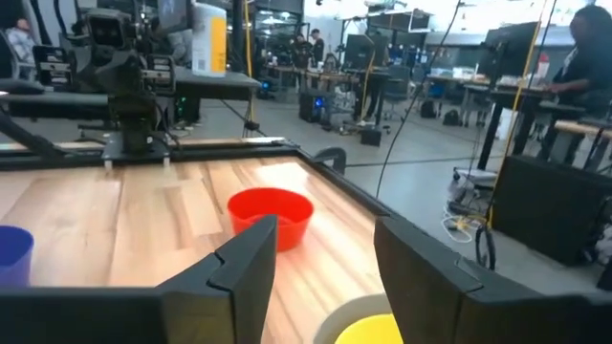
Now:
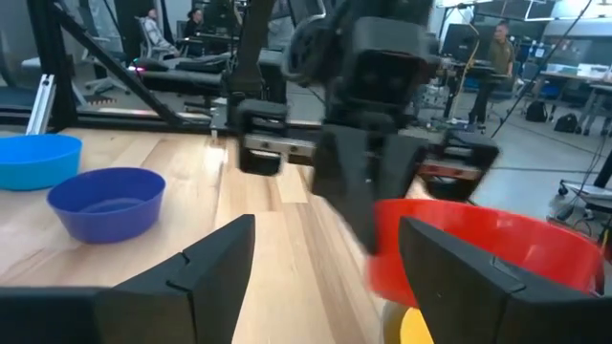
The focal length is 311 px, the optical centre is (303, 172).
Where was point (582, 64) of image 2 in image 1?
[455, 68]
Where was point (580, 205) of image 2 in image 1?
[470, 187]
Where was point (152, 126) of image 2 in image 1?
[21, 164]
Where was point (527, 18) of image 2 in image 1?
[410, 30]
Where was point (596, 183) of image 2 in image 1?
[478, 167]
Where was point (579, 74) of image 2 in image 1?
[454, 76]
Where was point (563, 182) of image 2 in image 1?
[456, 168]
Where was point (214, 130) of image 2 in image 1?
[108, 160]
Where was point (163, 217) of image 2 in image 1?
[37, 280]
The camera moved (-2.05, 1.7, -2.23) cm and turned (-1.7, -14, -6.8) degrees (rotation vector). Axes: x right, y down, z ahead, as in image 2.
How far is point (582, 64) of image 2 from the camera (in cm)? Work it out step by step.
Match in image 1: (455, 68)
Lens distortion: small
Without the rotation = (455, 68) rotated by (1.7, 14, 6.8) degrees = (582, 65)
Shift in y = 65 - 64 = 1 px, too small to triangulate
Depth ≈ 454.5 cm
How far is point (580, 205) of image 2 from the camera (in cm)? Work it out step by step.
Match in image 1: (470, 187)
Lens distortion: small
Without the rotation = (470, 187) rotated by (1.7, 14, 6.8) degrees = (581, 208)
Shift in y = 208 - 205 = 3 px, too small to triangulate
Depth ≈ 259.0 cm
